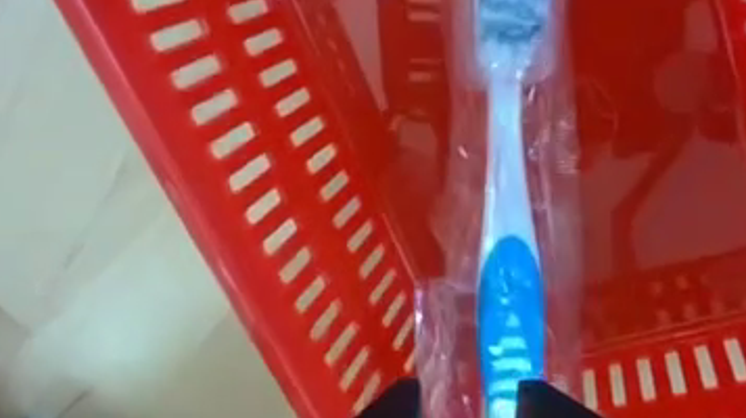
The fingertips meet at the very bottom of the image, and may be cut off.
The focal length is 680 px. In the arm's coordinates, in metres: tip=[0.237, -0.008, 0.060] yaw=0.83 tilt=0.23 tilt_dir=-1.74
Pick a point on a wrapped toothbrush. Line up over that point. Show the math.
Wrapped toothbrush: at (506, 306)
Spot straight below the gripper: (478, 344)
Offset right in the picture: about 0.004 m
Offset up in the picture: about 0.006 m
Picture right, in the arm's axes = (cos(yaw), sin(yaw)) = (cos(0.83), sin(0.83)) = (0.675, 0.738)
Picture up, in the arm's axes = (-sin(yaw), cos(yaw)) = (-0.738, 0.675)
Move = offset right * picture right + offset up * picture up = 0.004 * (0.675, 0.738) + 0.006 * (-0.738, 0.675) = (-0.002, 0.007) m
Goal = tip + move = (0.237, -0.008) + (-0.002, 0.007) = (0.235, -0.001) m
Length of the move = sqrt((-0.002)^2 + 0.007^2) = 0.007 m
Lined up already (within 0.02 m)? 0.007 < 0.02, so yes
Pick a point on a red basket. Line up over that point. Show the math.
Red basket: at (251, 138)
Spot straight below the gripper: (478, 344)
Offset right in the picture: about -0.050 m
Offset up in the picture: about 0.032 m
Picture right, in the arm's axes = (cos(yaw), sin(yaw)) = (cos(0.83), sin(0.83)) = (0.675, 0.738)
Picture up, in the arm's axes = (-sin(yaw), cos(yaw)) = (-0.738, 0.675)
Move = offset right * picture right + offset up * picture up = -0.050 * (0.675, 0.738) + 0.032 * (-0.738, 0.675) = (-0.057, -0.015) m
Goal = tip + move = (0.237, -0.008) + (-0.057, -0.015) = (0.180, -0.023) m
Length of the move = sqrt((-0.057)^2 + (-0.015)^2) = 0.059 m
Lined up already (within 0.02 m)? 0.059 >= 0.02, so no
